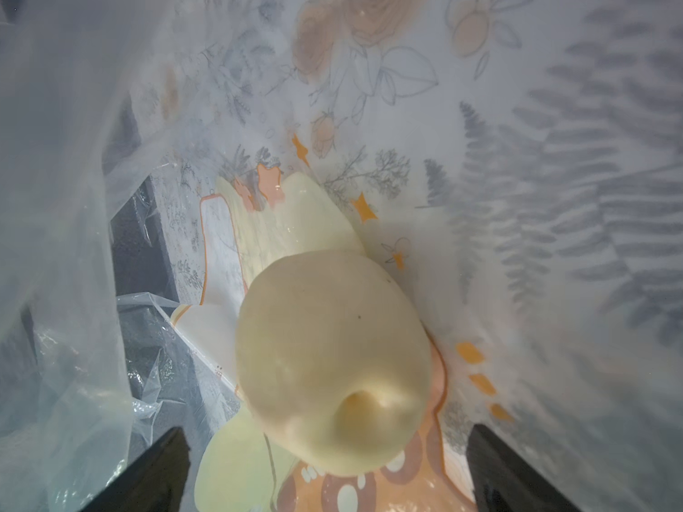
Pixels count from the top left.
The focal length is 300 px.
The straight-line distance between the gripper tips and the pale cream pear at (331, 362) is 2 centimeters.
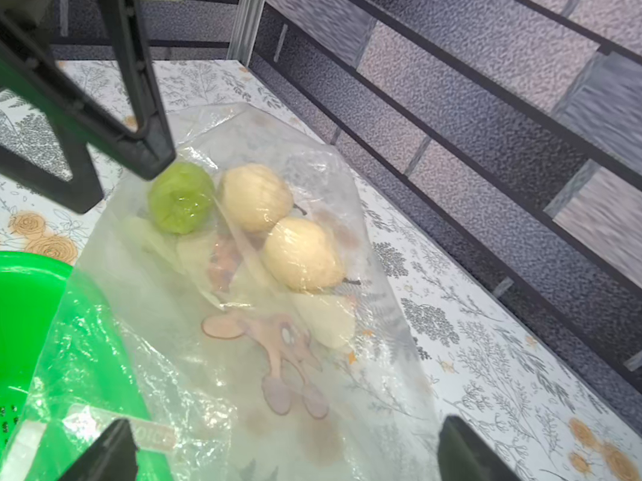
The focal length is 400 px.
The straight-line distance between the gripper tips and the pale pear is 35 centimeters.
